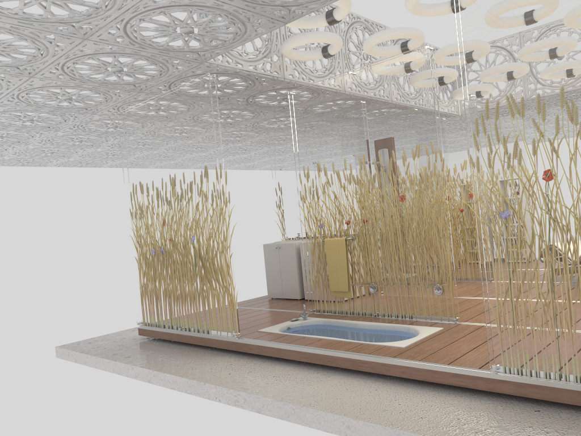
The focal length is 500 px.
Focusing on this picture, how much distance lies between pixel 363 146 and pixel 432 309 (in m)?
1.78

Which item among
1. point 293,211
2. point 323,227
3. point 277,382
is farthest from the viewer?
point 293,211

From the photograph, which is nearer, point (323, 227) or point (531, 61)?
point (531, 61)

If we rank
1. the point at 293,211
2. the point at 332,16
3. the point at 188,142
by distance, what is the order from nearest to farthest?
the point at 332,16, the point at 188,142, the point at 293,211

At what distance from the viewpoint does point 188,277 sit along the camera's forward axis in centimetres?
535

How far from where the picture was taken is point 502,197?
3080mm

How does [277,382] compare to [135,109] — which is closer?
[277,382]

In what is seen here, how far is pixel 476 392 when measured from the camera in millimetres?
3361

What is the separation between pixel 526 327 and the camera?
3030 mm

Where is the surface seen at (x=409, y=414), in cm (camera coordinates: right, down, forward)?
(73, 121, 310)

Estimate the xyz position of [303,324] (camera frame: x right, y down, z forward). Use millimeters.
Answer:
(138, 1150, 5437)

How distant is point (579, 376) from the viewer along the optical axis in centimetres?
285

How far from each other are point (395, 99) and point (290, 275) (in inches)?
119

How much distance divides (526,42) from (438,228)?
6.92ft

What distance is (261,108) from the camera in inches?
292

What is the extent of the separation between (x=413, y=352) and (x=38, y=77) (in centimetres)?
447

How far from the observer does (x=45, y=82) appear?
529 centimetres

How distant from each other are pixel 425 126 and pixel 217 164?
79.5 inches

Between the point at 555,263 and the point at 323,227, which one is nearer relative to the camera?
the point at 555,263

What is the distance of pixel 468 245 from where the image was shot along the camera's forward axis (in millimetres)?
7107

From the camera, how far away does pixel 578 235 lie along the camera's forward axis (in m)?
2.81

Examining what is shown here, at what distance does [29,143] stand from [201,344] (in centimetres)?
528

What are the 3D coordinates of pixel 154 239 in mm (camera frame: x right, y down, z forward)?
(-1561, 243, 5756)
